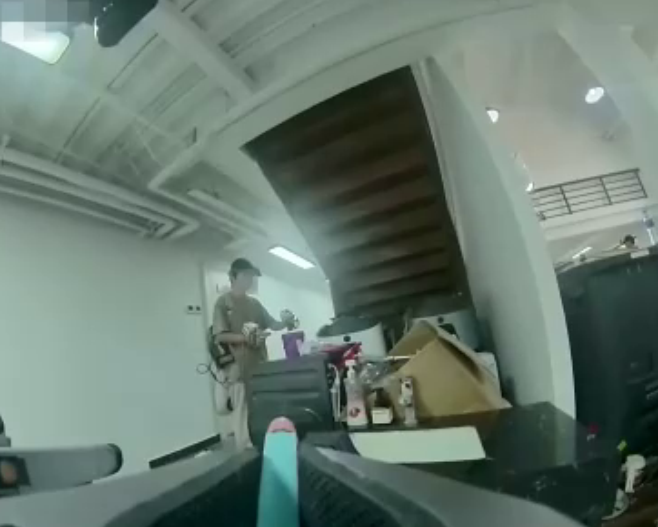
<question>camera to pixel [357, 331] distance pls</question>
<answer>Approximately 1.96 m.</answer>
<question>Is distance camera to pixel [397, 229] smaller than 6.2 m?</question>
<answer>Yes</answer>
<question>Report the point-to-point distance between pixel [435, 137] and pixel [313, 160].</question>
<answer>Close to 0.96 m.</answer>
